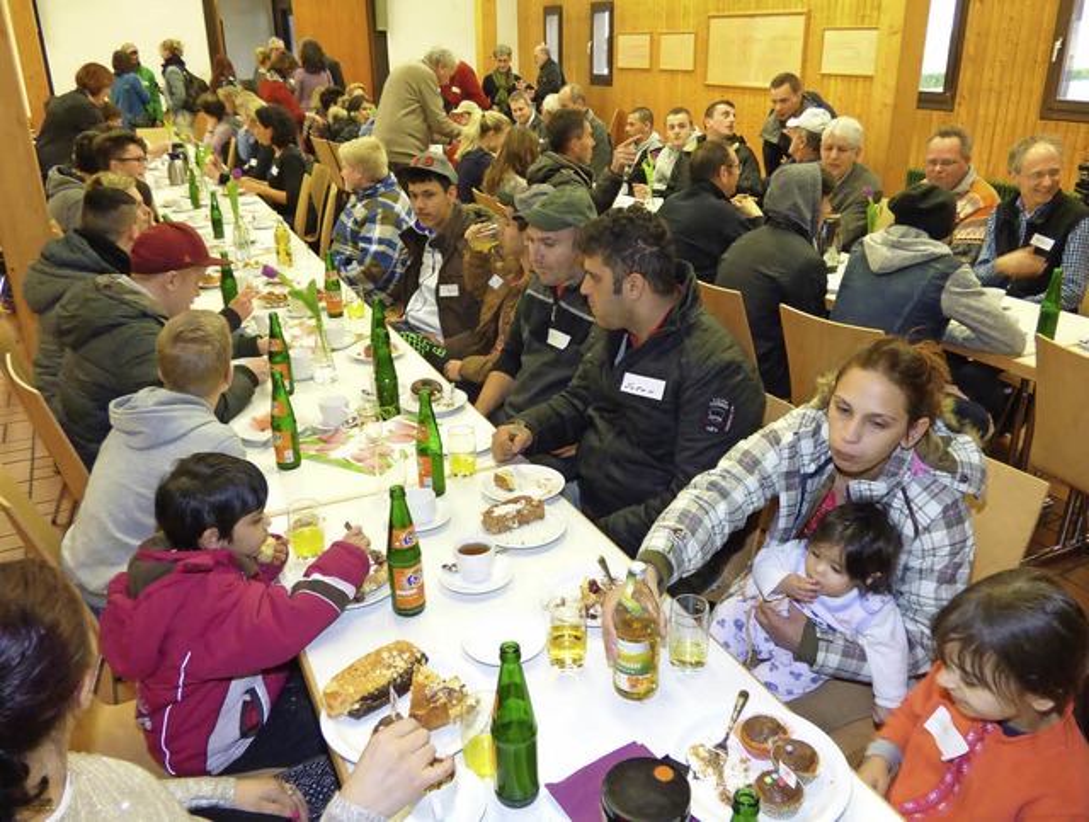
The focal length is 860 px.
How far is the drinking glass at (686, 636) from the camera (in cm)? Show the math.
Edge pixels: (689, 593), (687, 670)
Actual size: about 14.0 cm
Apparent size = sqrt((689 - 687)^2 + (670 - 593)^2) = 77 px
Distance = focal length * actual size / apparent size = 860 * 14.0 / 77 = 156.4 cm
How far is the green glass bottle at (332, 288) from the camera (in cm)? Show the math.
Edge pixels: (329, 251), (335, 318)
Actual size: about 29.0 cm
Apparent size = sqrt((335 - 329)^2 + (318 - 251)^2) = 67 px
Distance = focal length * actual size / apparent size = 860 * 29.0 / 67 = 372.2 cm
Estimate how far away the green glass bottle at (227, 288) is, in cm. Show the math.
Edge pixels: (223, 265), (231, 305)
Actual size: about 19.0 cm
Apparent size = sqrt((231 - 223)^2 + (305 - 265)^2) = 41 px
Distance = focal length * actual size / apparent size = 860 * 19.0 / 41 = 398.5 cm
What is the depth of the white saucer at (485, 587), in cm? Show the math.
Edge pixels: (439, 583), (513, 572)
Actual size: about 15.8 cm
Apparent size = sqrt((513 - 439)^2 + (583 - 572)^2) = 75 px
Distance = focal length * actual size / apparent size = 860 * 15.8 / 75 = 181.2 cm
